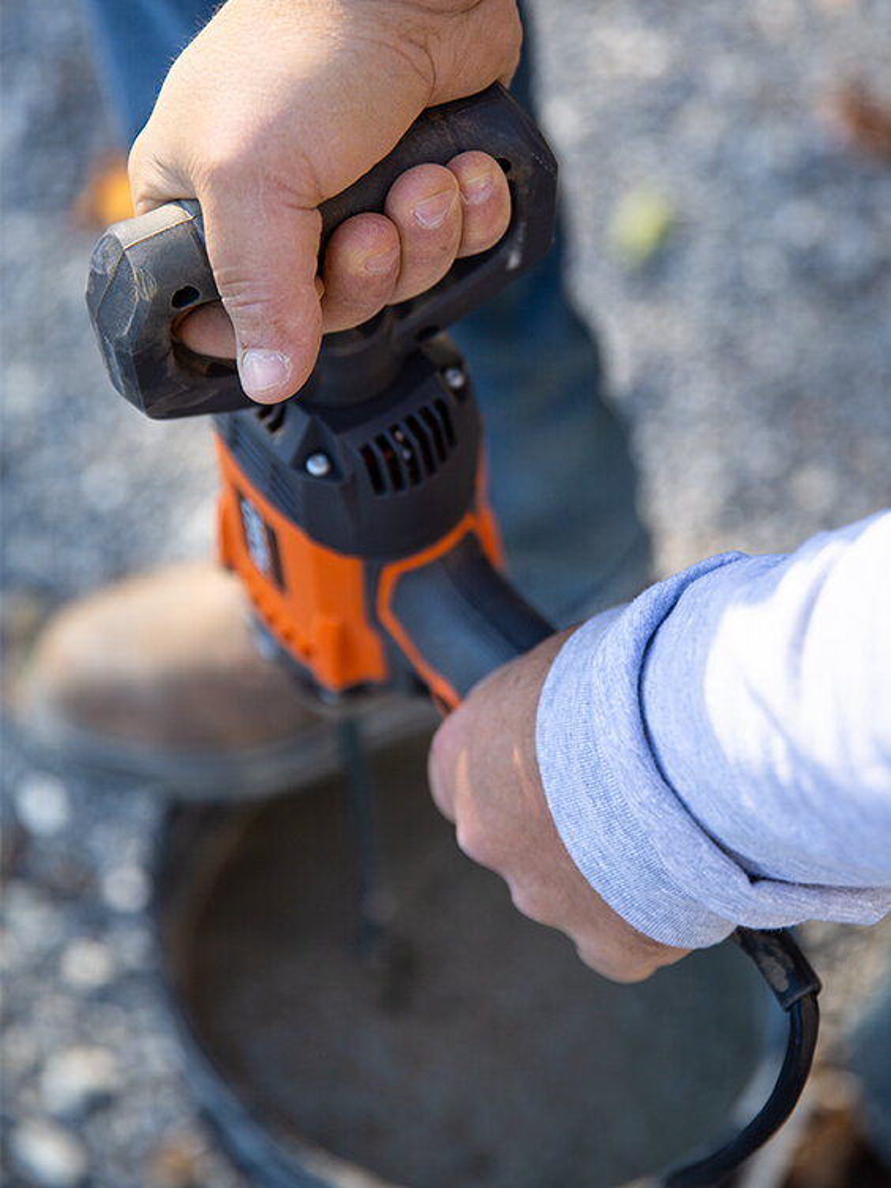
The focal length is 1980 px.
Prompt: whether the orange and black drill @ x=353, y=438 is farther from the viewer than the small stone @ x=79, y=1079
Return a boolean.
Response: False

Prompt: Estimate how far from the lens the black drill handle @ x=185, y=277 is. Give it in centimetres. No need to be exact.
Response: Its depth is about 63 centimetres.

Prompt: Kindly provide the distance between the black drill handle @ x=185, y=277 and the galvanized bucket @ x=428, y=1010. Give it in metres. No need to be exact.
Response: Roughly 0.46 metres.

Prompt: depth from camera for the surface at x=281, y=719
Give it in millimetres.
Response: I'd estimate 964 millimetres.

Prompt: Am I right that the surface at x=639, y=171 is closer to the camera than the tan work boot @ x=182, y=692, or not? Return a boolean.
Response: False

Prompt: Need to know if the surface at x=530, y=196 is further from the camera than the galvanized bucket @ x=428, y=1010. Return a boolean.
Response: False

